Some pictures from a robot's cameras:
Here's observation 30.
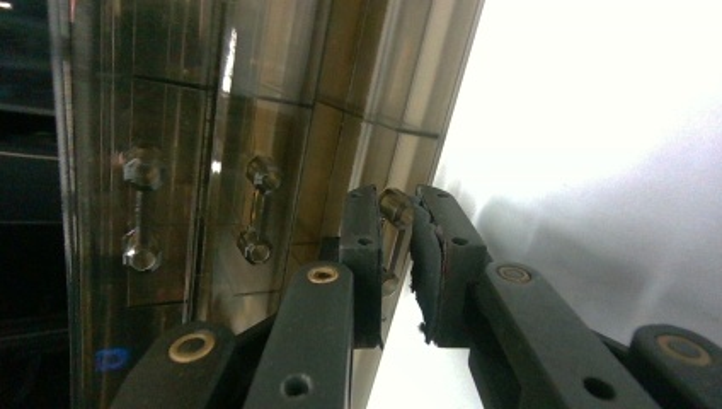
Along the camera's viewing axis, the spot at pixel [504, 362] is 0.061 m out.
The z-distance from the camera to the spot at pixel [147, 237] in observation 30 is 0.091 m.
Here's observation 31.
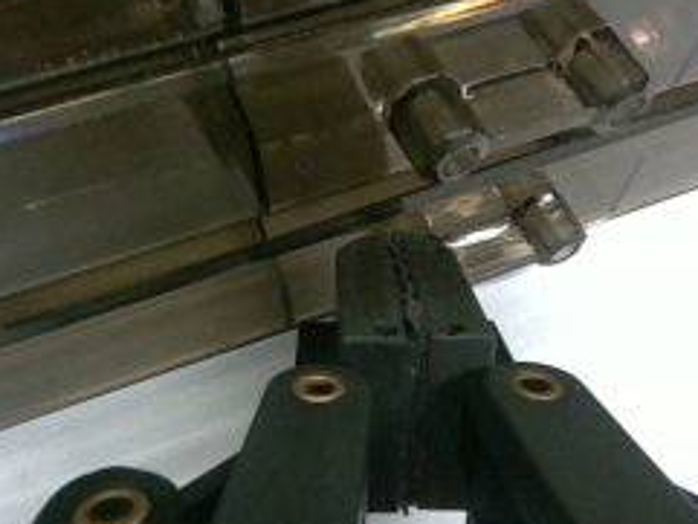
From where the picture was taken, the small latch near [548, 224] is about 0.102 m away.
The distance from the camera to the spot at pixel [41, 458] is 0.111 m.
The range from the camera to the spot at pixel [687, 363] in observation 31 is 0.123 m.
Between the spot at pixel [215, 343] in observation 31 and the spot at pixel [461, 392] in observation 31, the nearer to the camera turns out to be the spot at pixel [461, 392] in observation 31.
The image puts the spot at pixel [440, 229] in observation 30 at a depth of 0.078 m.
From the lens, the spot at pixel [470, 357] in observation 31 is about 0.072 m away.
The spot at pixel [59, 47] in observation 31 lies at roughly 0.060 m from the camera.
